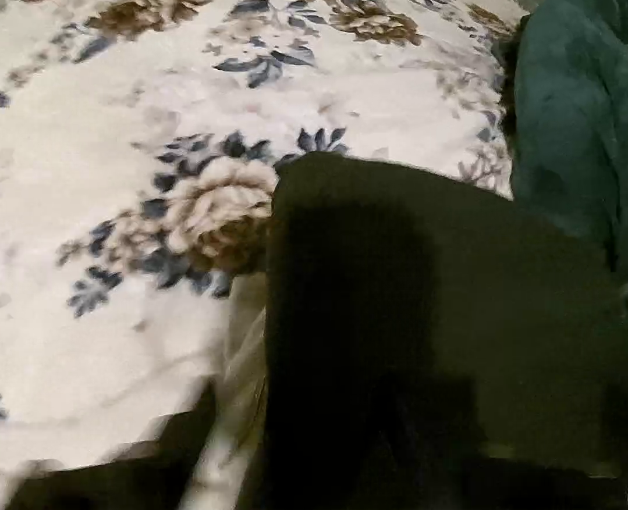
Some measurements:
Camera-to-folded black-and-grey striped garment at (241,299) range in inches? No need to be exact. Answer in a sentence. I can't see the folded black-and-grey striped garment here.
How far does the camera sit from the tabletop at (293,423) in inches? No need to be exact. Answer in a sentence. I can't see the tabletop here.
Determine whether the point at (175,349) is positioned farther from the camera than the point at (315,141). nope
Point to a floral bedspread, then give the depth in inches. (91,135), 10 in
